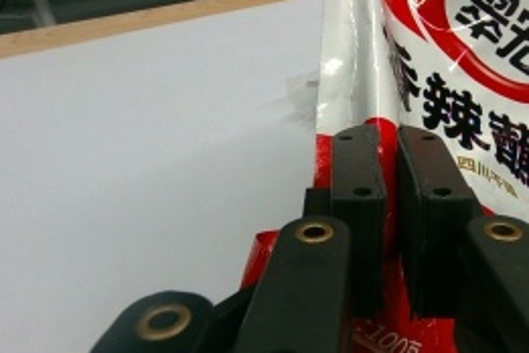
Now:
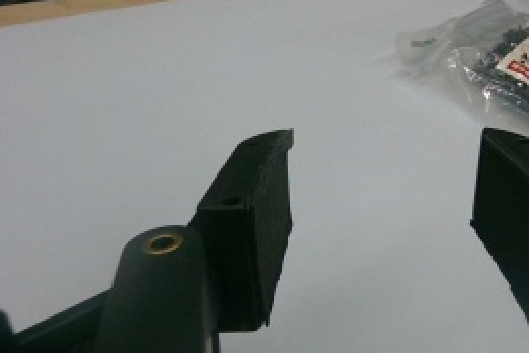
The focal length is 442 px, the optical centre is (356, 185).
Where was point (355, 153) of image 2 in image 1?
[239, 203]
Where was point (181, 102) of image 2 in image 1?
[64, 160]
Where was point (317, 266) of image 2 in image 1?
hidden
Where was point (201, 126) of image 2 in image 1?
[83, 185]
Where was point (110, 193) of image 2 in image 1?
out of view
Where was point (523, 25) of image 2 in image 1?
hidden
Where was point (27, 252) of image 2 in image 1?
out of view
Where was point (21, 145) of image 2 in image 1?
out of view
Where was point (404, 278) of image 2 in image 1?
hidden
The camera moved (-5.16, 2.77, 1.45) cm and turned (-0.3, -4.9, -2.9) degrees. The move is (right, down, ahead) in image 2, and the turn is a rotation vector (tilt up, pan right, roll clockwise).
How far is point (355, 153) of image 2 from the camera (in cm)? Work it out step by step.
Same point in image 1: (239, 203)
Lens distortion: small
Corrected for the turn = (239, 203) rotated by (0.3, 4.9, 2.9) degrees = (278, 195)
Parallax in x = 278 - 355 = -77 px
Pixels from centre = 278 - 356 = -78 px
Depth = (focal length × move right - pixels from centre × move ahead) / parallax = (442 × (-5.16) - (-78) × 1.45) / (-77) = (-2280.72 - (-113.1)) / (-77) = -2167.62 / (-77) = 28.2 cm
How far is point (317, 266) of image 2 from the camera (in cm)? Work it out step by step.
Same point in image 1: hidden, so can't triangulate
Depth ≈ 21.8 cm
